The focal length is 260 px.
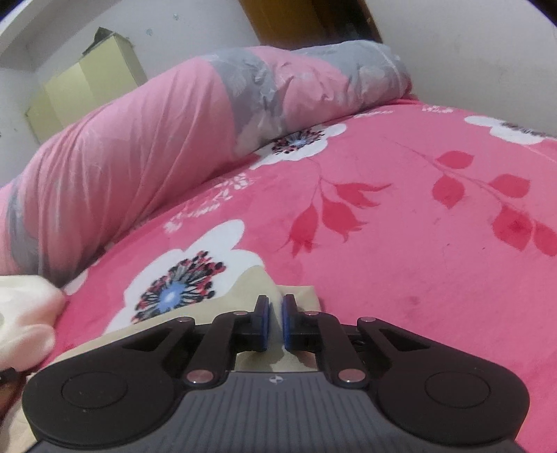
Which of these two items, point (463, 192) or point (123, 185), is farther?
point (123, 185)

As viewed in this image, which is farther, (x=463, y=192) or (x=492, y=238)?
(x=463, y=192)

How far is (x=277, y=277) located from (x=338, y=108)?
0.502 m

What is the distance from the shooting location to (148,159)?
449mm

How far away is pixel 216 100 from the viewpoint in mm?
459

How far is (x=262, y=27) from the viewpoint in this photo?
5.078ft

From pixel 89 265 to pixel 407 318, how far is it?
0.649 metres

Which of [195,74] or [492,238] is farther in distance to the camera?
[195,74]

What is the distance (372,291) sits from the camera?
0.180 m

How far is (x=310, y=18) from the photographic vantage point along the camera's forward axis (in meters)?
1.651

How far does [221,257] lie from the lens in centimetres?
30.3

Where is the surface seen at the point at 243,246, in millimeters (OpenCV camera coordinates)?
(-39, 9, 303)

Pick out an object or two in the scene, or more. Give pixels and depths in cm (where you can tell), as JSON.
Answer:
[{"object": "yellowish cabinet", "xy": [90, 80], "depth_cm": 134.4}, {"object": "pink floral bedspread", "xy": [435, 278], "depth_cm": 16.1}, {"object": "beige garment", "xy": [250, 282]}]

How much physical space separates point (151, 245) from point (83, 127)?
0.315 meters

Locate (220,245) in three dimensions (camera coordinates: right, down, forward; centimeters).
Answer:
(-7.2, 0.8, 32.5)

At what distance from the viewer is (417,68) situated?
3.658 ft

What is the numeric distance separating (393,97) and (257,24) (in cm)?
169.5

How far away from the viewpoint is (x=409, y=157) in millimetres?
312
